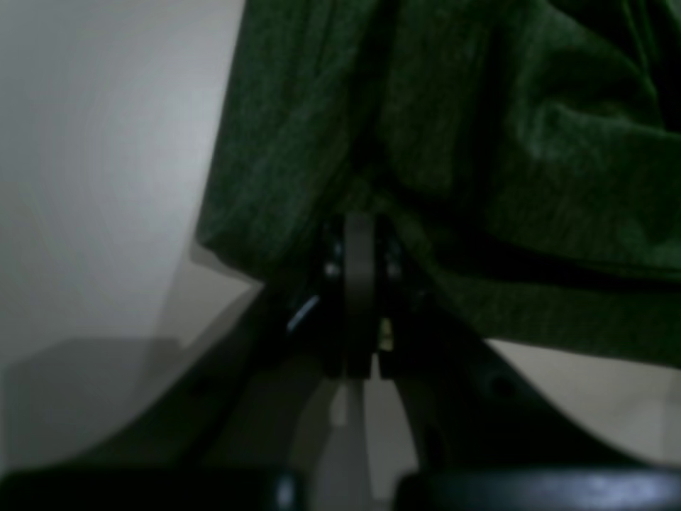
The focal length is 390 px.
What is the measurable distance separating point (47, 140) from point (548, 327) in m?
0.16

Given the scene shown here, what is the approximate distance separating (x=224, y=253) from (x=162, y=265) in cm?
1.9

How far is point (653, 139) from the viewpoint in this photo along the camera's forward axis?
106mm

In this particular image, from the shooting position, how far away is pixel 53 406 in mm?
110

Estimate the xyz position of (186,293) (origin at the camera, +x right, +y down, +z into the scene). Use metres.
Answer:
(-0.045, 0.011, 0.114)

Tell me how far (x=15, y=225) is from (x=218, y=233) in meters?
0.06

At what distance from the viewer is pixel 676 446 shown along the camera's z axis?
0.391 ft

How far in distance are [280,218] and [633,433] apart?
13.2cm

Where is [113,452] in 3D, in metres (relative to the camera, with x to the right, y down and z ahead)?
(-0.030, 0.026, 0.052)

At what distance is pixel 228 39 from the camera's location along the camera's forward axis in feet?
0.40

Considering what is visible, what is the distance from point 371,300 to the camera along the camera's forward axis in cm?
9.7

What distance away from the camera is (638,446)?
0.12 meters

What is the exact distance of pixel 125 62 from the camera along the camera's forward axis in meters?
0.12

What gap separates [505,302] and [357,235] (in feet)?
0.18

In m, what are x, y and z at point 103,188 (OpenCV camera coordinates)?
(-0.070, -0.020, 0.117)

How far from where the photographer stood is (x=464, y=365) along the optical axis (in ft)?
0.21

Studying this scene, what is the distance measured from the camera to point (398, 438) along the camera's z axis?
0.372 feet

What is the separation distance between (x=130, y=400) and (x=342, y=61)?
11.7 centimetres
